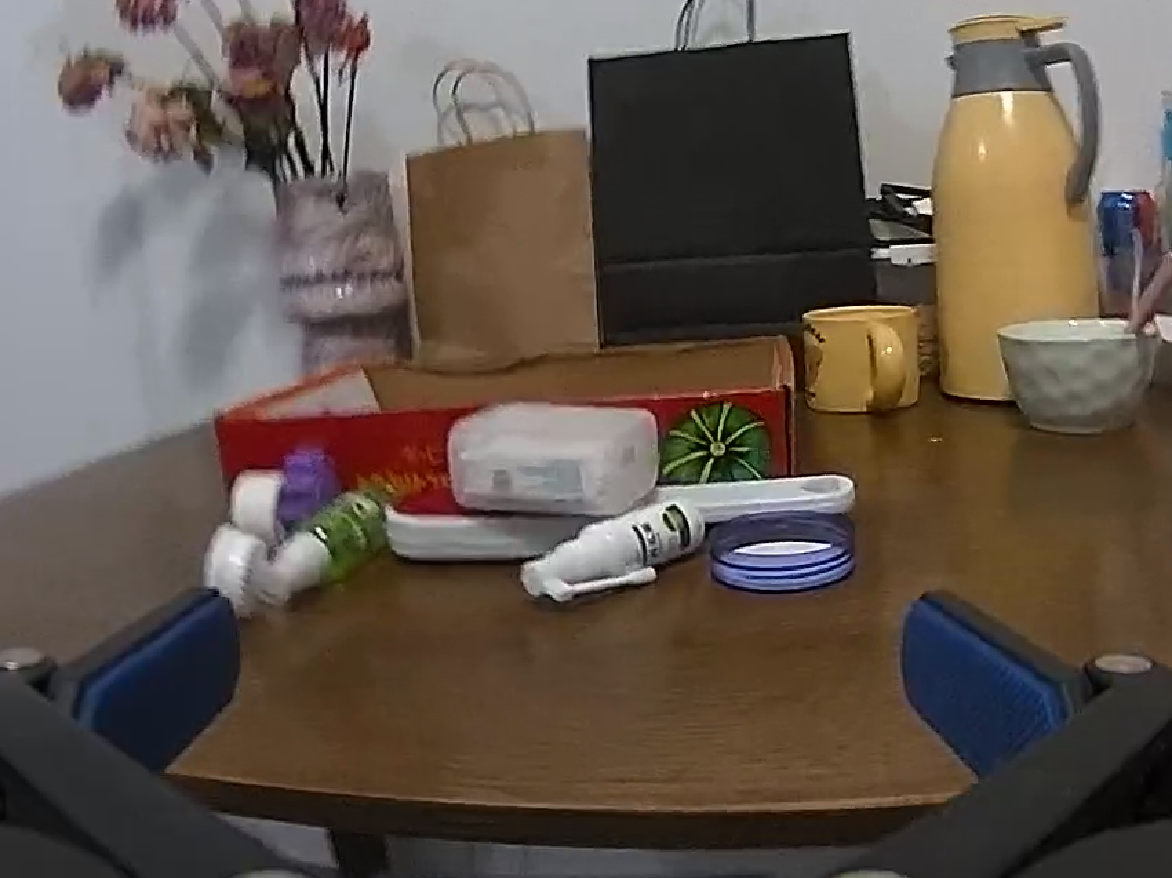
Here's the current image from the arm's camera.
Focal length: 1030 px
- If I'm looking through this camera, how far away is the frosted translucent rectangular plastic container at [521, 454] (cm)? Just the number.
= 46.9
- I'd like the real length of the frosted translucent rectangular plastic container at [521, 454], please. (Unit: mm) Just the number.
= 99
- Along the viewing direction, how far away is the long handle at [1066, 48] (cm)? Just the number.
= 70.9
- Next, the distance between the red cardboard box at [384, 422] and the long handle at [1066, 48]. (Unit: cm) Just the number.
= 57.9
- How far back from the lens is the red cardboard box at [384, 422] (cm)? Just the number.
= 55.6
